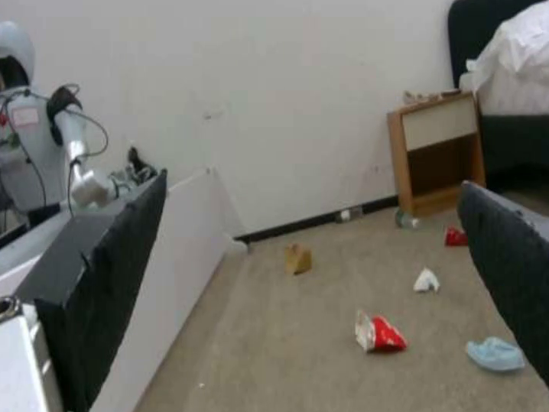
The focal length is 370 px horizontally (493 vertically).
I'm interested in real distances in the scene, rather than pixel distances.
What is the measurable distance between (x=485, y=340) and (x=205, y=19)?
1.974m

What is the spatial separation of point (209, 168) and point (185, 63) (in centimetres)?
53.0

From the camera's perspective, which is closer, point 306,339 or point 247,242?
point 306,339

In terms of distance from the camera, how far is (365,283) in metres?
1.421

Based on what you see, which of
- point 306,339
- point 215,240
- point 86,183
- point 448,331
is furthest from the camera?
point 215,240

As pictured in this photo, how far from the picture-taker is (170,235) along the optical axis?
1.496m

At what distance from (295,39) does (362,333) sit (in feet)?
5.054

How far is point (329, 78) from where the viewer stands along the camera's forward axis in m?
2.213

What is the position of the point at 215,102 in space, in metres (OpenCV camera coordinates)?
(-0.368, -0.486, 2.306)

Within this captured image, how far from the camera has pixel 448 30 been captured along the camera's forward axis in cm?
209.4

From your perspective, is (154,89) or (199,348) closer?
(199,348)

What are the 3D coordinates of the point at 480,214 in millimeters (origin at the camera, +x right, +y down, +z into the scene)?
(66, 2, 117)

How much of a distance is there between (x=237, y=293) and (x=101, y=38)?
157.3 centimetres

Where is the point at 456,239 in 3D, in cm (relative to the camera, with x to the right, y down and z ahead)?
(74.0, 10.1, 148.7)

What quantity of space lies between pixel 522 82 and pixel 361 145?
3.021 ft

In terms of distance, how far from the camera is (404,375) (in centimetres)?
91.1

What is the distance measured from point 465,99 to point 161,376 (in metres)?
1.708

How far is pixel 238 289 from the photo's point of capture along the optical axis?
5.668ft

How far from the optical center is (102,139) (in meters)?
2.408

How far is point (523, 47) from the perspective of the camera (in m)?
1.413

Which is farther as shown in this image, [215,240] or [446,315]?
[215,240]

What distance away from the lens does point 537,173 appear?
1.893 metres

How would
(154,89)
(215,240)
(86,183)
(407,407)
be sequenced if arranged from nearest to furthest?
1. (407,407)
2. (86,183)
3. (215,240)
4. (154,89)
